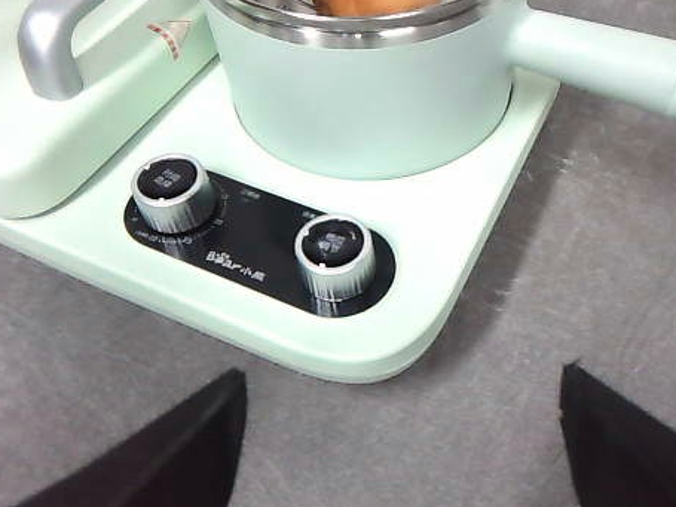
nearest pick (the dials seen at (336, 249), the surface at (514, 158)) - The dials seen at (336, 249).
the surface at (453, 24) observed depth - 268 mm.
the surface at (508, 301) depth from viewpoint - 346 mm.
the dials seen at (336, 249) to the surface at (514, 158) straight line - 113 mm.
which farther the surface at (626, 128) vs the surface at (49, 195) - The surface at (626, 128).
the surface at (229, 458) distance from viewpoint - 116 mm.
the surface at (95, 104) range from camera - 334 mm.
